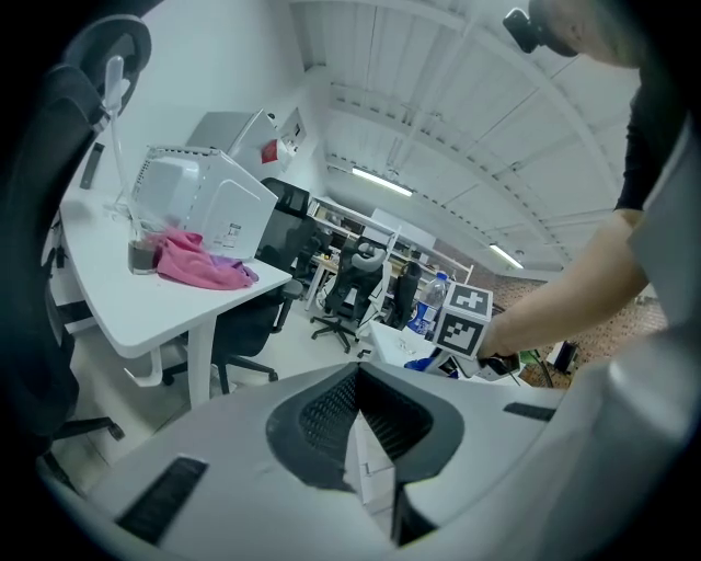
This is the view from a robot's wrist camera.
Tell me if the surface at (416,133) is beyond 350 cm from the camera.

no

How far is the surface at (342,357) from me, looking through this camera, in centimetres?

Looks like 161 cm.

What's the straight distance from the surface at (398,149) over to the surface at (221,202), in centimetres?

The distance is about 308 cm.

Nearer to camera: the surface at (221,202), or the surface at (398,149)?

Going with the surface at (221,202).

Guess how far the surface at (436,195) is from the lens. Use centimetres.

About 324 cm from the camera.

